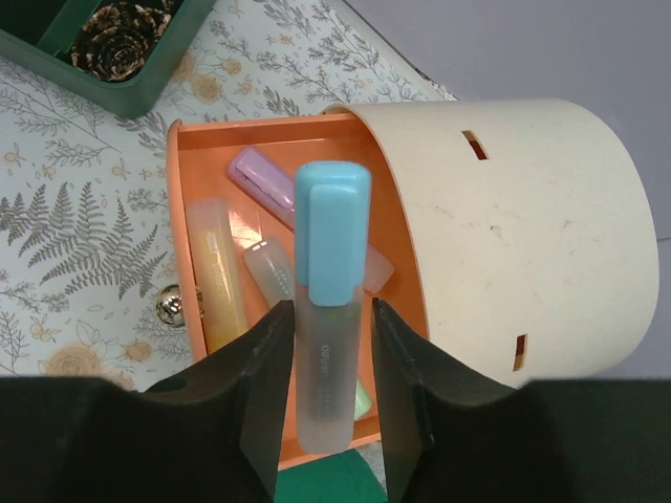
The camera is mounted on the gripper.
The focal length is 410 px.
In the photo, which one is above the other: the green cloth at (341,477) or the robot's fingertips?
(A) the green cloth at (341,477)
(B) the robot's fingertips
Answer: B
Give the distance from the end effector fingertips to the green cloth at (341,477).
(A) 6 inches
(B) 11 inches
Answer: B
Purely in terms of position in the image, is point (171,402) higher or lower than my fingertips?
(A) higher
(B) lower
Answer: B
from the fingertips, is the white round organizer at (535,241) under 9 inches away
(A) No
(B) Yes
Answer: B
